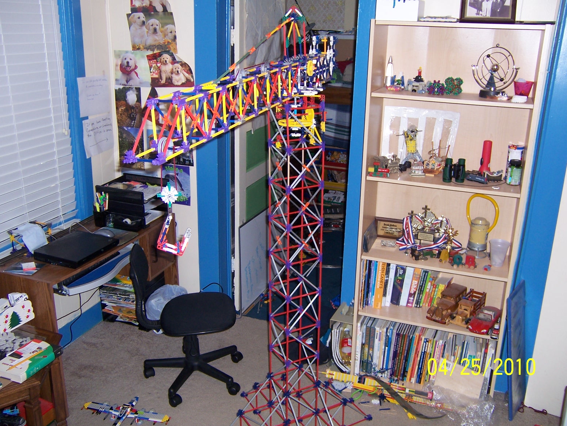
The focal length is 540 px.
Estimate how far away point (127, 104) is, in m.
3.223
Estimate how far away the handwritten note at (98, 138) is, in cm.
317.2
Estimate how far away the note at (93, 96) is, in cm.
308.9
